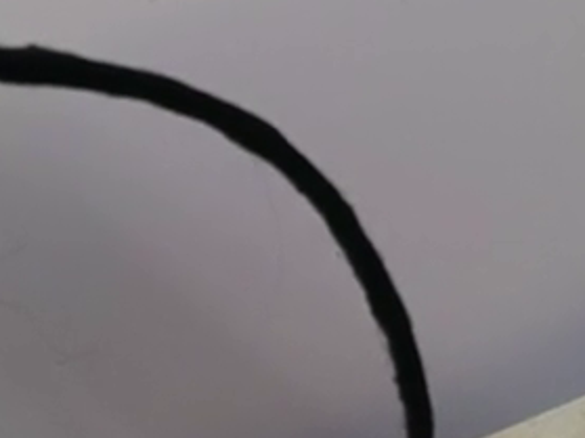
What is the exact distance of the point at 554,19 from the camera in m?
0.639

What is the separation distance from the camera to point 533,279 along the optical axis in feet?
2.303

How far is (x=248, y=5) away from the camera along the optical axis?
607mm

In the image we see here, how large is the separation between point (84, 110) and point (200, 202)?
0.090 meters

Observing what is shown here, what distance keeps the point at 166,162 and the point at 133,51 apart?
0.070 metres

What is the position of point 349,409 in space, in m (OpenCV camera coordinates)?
(0.038, 0.128, 0.713)

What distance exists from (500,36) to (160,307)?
0.267 meters

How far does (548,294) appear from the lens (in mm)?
708

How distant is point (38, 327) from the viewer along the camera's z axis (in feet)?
2.155

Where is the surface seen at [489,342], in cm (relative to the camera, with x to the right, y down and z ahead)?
(13.3, 8.3, 71.3)

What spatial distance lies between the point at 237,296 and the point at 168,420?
99 millimetres

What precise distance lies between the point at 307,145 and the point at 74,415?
9.16 inches

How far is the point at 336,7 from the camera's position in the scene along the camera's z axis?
2.019 feet

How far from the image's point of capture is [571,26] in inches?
25.28

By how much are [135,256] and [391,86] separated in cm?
18.6

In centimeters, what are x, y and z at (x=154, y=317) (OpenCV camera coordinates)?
(-8.7, 6.2, 66.6)

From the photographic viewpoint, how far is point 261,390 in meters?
0.698

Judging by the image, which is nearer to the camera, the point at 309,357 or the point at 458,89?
the point at 458,89

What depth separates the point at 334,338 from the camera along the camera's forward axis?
692 mm
